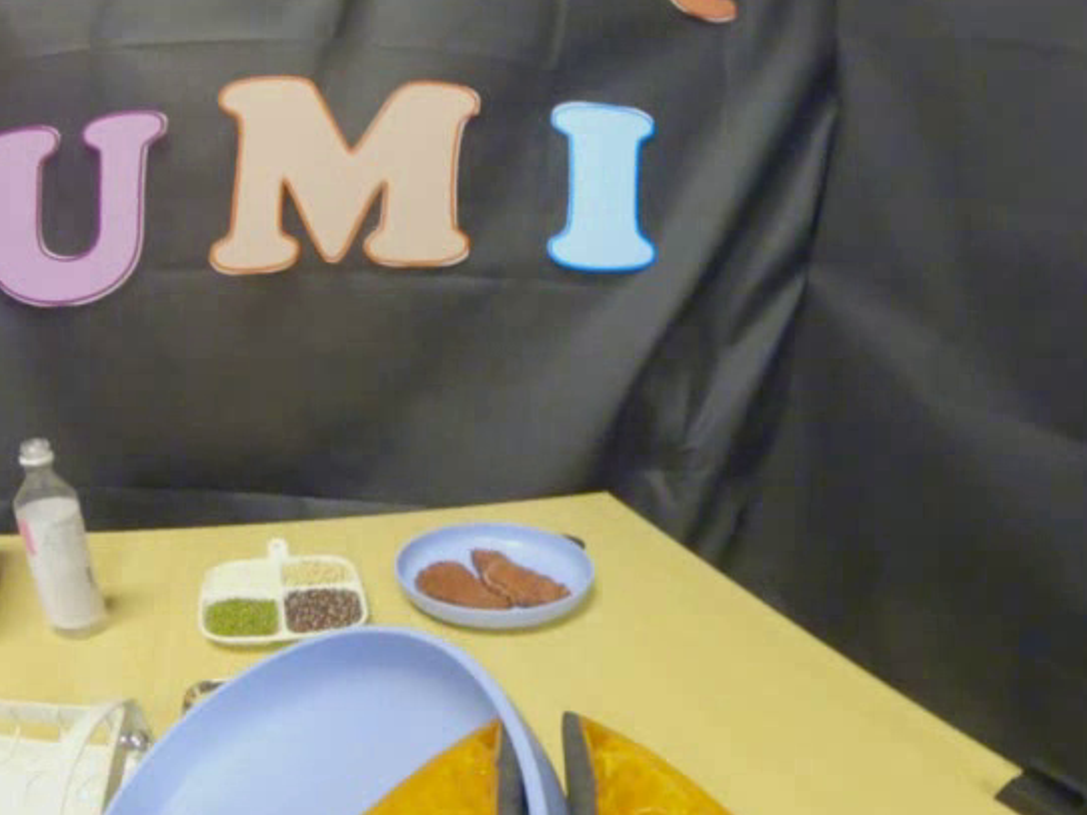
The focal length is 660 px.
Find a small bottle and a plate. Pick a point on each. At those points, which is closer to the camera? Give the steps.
Small bottle: at (45, 505), depth ≈ 43.1 cm
Plate: at (543, 551), depth ≈ 69.8 cm
Compare the depths: 43.1 < 69.8
Answer: small bottle
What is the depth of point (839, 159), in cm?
105.5
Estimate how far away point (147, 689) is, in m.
0.425
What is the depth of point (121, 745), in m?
0.270
